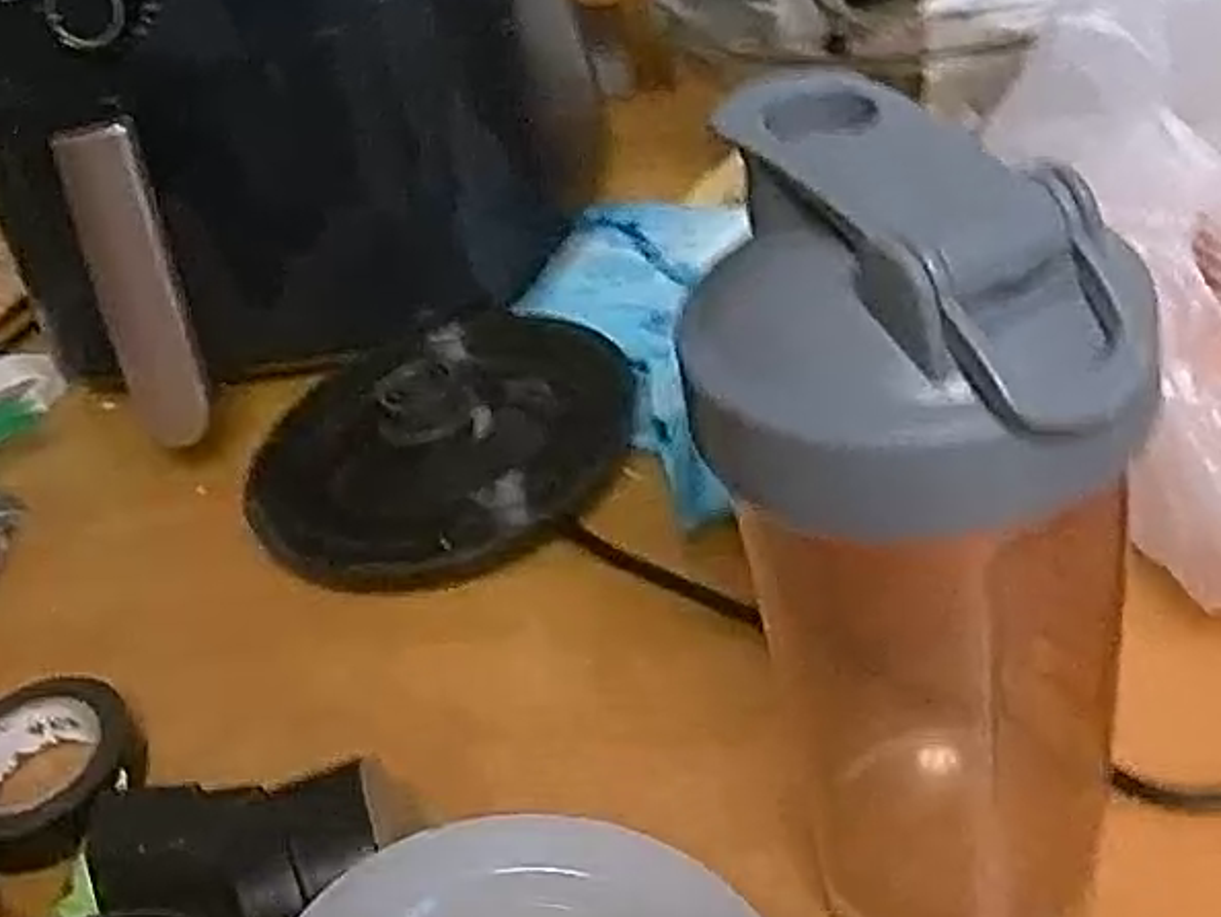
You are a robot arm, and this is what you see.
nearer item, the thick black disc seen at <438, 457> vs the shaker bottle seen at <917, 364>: the shaker bottle
